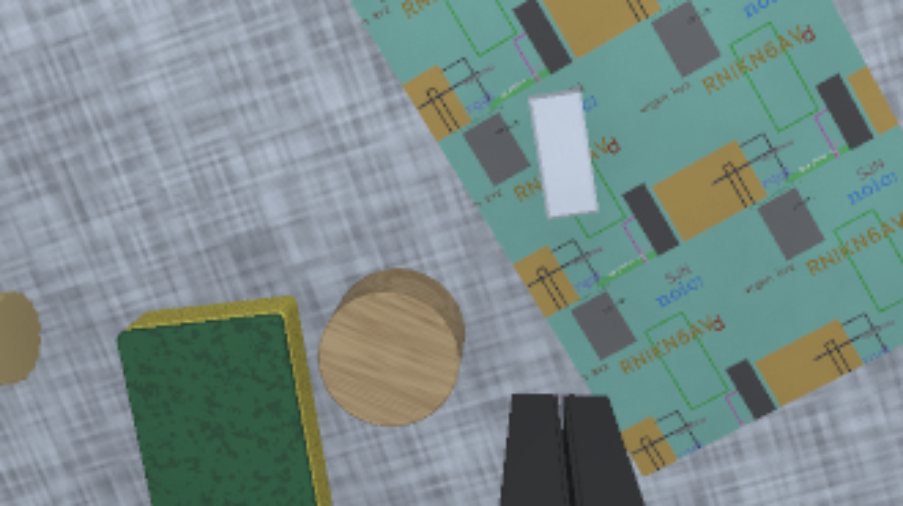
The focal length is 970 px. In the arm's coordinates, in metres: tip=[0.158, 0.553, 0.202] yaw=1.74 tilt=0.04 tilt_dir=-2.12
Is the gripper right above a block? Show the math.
Block: pixel (562, 154)
Going straight down, the gripper lands at: (548, 185)
Gap right in the picture ~ 0.005 m
Gap up in the picture ~ 0.011 m
Picture right, in the arm's axes = (cos(yaw), sin(yaw)) = (cos(1.74), sin(1.74)) = (-0.168, 0.986)
Picture up, in the arm's axes = (-sin(yaw), cos(yaw)) = (-0.986, -0.168)
Move = gap right * picture right + gap up * picture up = 0.005 * (-0.168, 0.986) + 0.011 * (-0.986, -0.168) = (-0.012, 0.003) m
Goal = tip + move = (0.158, 0.553) + (-0.012, 0.003) = (0.146, 0.556) m
Length of the move = sqrt((-0.012)**2 + 0.003**2) = 0.012 m
Lined up (within 0.02 m)? 0.012 < 0.02, so yes
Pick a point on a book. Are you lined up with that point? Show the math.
Book: pixel (690, 132)
Going straight down, the gripper lands at: (548, 185)
Gap right in the picture ~ 0.054 m
Gap up in the picture ~ 0.017 m
Picture right, in the arm's axes = (cos(yaw), sin(yaw)) = (cos(1.74), sin(1.74)) = (-0.168, 0.986)
Picture up, in the arm's axes = (-sin(yaw), cos(yaw)) = (-0.986, -0.168)
Move = gap right * picture right + gap up * picture up = 0.054 * (-0.168, 0.986) + 0.017 * (-0.986, -0.168) = (-0.026, 0.050) m
Goal = tip + move = (0.158, 0.553) + (-0.026, 0.050) = (0.132, 0.603) m
Length of the move = sqrt((-0.026)**2 + 0.050**2) = 0.056 m
Lined up (within 0.02 m)? 0.056 >= 0.02, so no
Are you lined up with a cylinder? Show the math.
Cylinder: pixel (392, 348)
Going straight down, the gripper lands at: (548, 185)
Gap right in the picture ~ -0.060 m
Gap up in the picture ~ -0.071 m
Picture right, in the arm's axes = (cos(yaw), sin(yaw)) = (cos(1.74), sin(1.74)) = (-0.168, 0.986)
Picture up, in the arm's axes = (-sin(yaw), cos(yaw)) = (-0.986, -0.168)
Move = gap right * picture right + gap up * picture up = -0.060 * (-0.168, 0.986) + (-0.071) * (-0.986, -0.168) = (0.080, -0.047) m
Goal = tip + move = (0.158, 0.553) + (0.080, -0.047) = (0.238, 0.506) m
Length of the move = sqrt(0.080**2 + (-0.047)**2) = 0.093 m
Lined up (within 0.02 m)? 0.093 >= 0.02, so no
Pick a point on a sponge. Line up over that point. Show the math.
Sponge: pixel (228, 430)
Going straight down, the gripper lands at: (548, 185)
Gap right in the picture ~ -0.129 m
Gap up in the picture ~ -0.111 m
Picture right, in the arm's axes = (cos(yaw), sin(yaw)) = (cos(1.74), sin(1.74)) = (-0.168, 0.986)
Picture up, in the arm's axes = (-sin(yaw), cos(yaw)) = (-0.986, -0.168)
Move = gap right * picture right + gap up * picture up = -0.129 * (-0.168, 0.986) + (-0.111) * (-0.986, -0.168) = (0.131, -0.109) m
Goal = tip + move = (0.158, 0.553) + (0.131, -0.109) = (0.289, 0.444) m
Length of the move = sqrt(0.131**2 + (-0.109)**2) = 0.170 m
Lined up already (within 0.02 m)? 0.170 >= 0.02, so no
